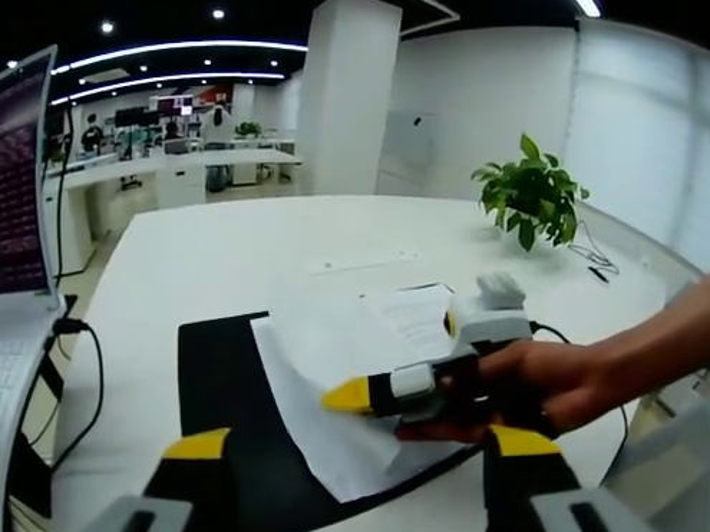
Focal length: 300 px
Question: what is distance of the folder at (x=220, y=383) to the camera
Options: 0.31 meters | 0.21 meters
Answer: 0.31 meters

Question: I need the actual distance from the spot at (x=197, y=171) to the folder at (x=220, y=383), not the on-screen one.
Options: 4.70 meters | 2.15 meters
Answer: 2.15 meters

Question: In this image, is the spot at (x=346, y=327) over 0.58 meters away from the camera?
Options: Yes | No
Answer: No

